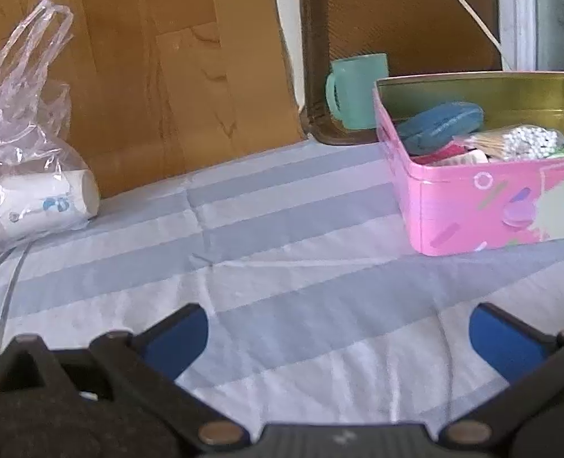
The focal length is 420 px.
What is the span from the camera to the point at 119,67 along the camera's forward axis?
1.753 ft

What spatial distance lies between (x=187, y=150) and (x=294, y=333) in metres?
0.427

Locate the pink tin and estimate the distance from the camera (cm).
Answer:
[530,206], 26.9 cm

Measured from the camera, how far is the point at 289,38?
583 millimetres

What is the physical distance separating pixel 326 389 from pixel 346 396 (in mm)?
13

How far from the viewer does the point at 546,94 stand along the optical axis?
1.653 feet

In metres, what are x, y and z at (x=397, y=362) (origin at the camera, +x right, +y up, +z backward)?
(0.065, -0.078, -0.227)

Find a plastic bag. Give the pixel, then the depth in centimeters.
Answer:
(18, 137), 41.6 centimeters

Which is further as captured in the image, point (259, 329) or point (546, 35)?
point (546, 35)

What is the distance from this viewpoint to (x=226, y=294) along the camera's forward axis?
311mm

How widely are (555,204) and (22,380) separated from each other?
328 mm

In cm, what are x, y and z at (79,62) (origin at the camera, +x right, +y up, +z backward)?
(-29.4, 22.7, -51.0)

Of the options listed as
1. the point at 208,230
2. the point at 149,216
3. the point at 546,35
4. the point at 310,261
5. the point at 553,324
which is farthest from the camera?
the point at 546,35

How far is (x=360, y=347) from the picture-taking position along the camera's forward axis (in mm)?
243

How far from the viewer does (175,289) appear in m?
0.327

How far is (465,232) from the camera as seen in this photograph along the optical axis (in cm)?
28.7

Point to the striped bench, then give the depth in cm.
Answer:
(277,250), 34.9 cm

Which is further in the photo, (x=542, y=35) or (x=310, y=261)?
(x=542, y=35)

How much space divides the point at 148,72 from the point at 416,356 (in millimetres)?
516

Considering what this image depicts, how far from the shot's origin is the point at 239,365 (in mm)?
248
